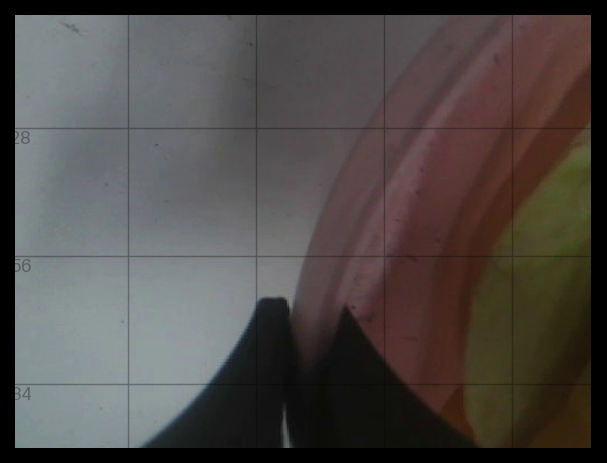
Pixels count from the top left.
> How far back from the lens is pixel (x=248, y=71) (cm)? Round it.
18
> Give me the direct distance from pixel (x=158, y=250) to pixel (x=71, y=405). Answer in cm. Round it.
7
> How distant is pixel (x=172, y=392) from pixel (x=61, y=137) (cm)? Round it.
11
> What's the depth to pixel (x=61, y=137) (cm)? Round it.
17
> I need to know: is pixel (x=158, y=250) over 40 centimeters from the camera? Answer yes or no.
No.
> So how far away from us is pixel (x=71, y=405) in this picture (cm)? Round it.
20
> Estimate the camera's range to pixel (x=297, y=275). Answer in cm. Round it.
21
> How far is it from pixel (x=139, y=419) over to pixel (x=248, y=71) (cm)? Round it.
14
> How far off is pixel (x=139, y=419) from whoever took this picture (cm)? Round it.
22
